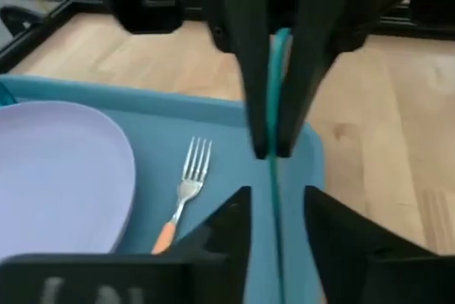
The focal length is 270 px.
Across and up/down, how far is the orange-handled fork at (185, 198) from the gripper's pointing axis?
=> 72 mm left, then 71 mm down
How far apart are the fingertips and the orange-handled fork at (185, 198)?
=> approx. 164 mm
